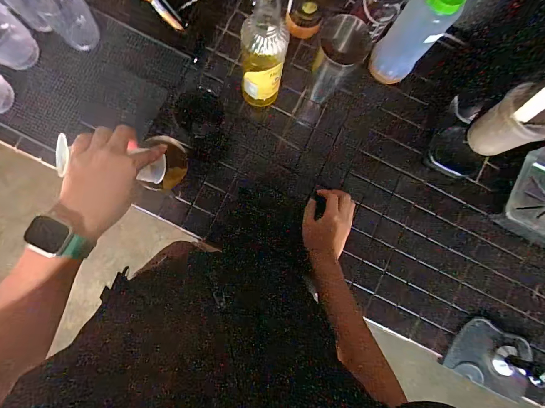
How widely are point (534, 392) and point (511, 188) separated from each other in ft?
1.309

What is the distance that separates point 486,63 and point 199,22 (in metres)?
0.534

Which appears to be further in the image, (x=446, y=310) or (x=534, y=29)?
(x=446, y=310)

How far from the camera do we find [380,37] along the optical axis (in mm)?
637

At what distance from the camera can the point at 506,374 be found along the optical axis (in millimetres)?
629

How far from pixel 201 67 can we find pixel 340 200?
0.392 metres

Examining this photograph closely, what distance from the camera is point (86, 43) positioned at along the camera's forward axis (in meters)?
0.610

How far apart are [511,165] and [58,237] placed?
0.783 metres

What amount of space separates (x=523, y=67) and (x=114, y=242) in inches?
58.70

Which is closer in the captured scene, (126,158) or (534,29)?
(126,158)

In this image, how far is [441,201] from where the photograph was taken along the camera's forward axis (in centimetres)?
68.1

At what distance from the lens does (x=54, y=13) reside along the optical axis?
1.887 ft

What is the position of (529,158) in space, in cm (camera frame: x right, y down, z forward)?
(50.8, -8.8, 64.8)

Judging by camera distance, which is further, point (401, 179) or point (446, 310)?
point (401, 179)

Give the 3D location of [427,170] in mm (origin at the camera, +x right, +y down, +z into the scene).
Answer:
(318, -66, 663)

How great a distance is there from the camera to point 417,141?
701mm

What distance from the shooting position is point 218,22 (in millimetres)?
617

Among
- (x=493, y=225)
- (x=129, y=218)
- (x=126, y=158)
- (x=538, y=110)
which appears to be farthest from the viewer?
(x=129, y=218)

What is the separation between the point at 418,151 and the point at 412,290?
0.298 meters

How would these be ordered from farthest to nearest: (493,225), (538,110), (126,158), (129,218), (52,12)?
(129,218), (493,225), (52,12), (538,110), (126,158)

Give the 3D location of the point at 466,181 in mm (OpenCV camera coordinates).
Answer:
(407, -44, 677)

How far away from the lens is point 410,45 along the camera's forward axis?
58.6 cm

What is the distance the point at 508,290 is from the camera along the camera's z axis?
667 millimetres
